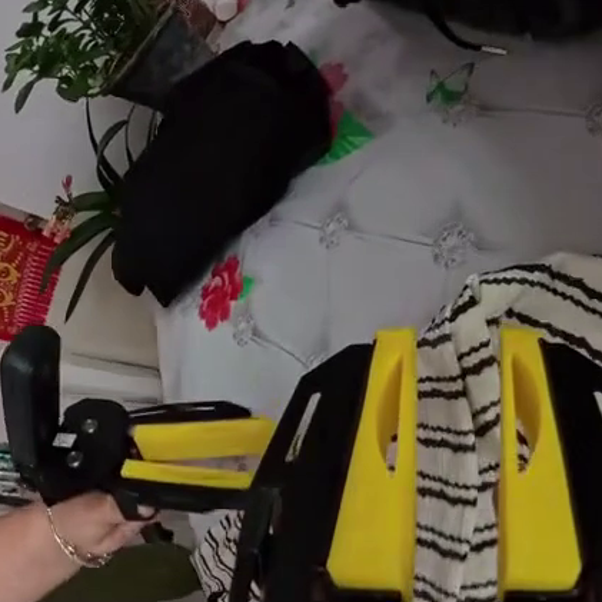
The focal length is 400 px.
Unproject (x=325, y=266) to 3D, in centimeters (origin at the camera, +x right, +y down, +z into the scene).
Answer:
(1.8, -2.6, 31.3)

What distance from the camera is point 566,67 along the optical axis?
207mm

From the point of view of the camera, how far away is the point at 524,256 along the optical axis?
0.657 feet

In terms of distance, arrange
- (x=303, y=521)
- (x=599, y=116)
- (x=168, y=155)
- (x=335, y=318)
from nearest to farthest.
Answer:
(x=303, y=521) < (x=599, y=116) < (x=335, y=318) < (x=168, y=155)

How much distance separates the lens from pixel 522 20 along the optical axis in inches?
8.39

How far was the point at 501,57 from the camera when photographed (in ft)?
0.817

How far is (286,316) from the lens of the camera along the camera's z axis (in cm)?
32.9

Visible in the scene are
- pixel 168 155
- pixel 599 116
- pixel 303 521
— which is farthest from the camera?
pixel 168 155

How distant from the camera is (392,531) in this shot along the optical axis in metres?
0.062

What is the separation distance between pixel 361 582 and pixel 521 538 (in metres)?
0.028

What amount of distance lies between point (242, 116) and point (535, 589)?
399 mm

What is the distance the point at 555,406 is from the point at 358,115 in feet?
1.078

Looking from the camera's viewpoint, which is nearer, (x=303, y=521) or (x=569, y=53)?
(x=303, y=521)

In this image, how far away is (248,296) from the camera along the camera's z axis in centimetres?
37.5

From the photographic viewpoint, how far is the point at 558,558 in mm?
47

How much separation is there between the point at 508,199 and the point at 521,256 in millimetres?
40

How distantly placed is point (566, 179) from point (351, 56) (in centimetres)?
28.4

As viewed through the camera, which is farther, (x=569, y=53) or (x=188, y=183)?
(x=188, y=183)

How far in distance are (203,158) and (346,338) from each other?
235mm

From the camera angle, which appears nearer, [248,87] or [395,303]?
[395,303]

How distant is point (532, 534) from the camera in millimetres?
52

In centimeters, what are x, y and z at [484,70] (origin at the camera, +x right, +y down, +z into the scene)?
(12.4, -17.9, 25.7)

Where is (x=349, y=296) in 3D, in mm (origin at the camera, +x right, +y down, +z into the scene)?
(34, -3, 287)
